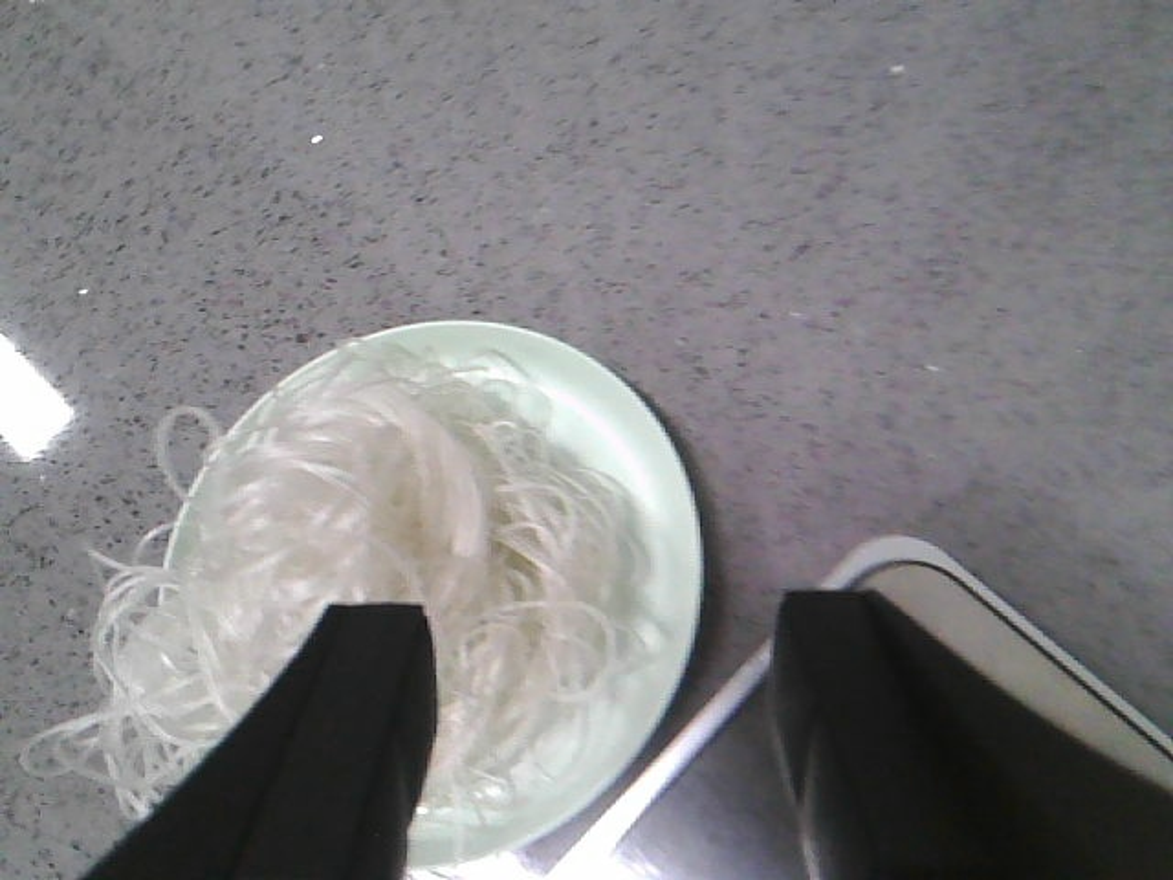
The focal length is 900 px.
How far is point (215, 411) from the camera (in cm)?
35.5
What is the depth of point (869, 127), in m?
0.36
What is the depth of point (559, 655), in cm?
28.4
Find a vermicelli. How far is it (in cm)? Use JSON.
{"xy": [404, 532], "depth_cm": 27.3}
